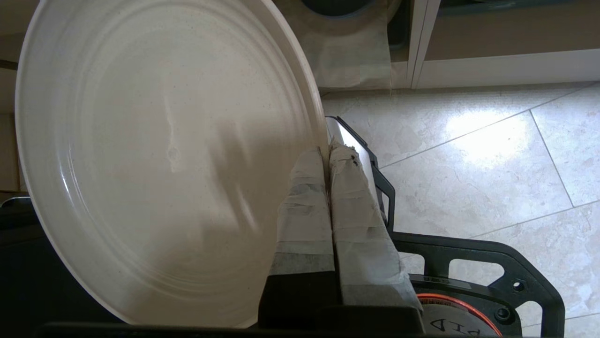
Prompt: At what distance from the camera does point x=579, y=177 appear?
A) 1735 mm
B) 902 mm
Response: B) 902 mm

Prompt: At what distance from the camera does the floor near x=492, y=154 appear?
A) 500 mm
B) 258 mm
C) 967 mm
Response: C) 967 mm

Prompt: At what distance from the camera does point x=404, y=181 appear?
A) 652 mm
B) 1065 mm
Response: B) 1065 mm

Prompt: At what distance from the camera does point x=545, y=189 appear?
A) 1464 mm
B) 2301 mm
C) 932 mm
D) 593 mm
Response: C) 932 mm

Prompt: At what distance from the camera does point x=367, y=98 appear?
A) 3417 mm
B) 1075 mm
C) 1917 mm
Response: B) 1075 mm

Prompt: At what distance from the camera does point x=436, y=103 appear?
A) 594 mm
B) 1004 mm
Response: B) 1004 mm

Prompt: Find the distance between point x=566, y=140 and the camera.
A) 2050 mm
B) 598 mm
C) 1359 mm
D) 902 mm
Response: D) 902 mm

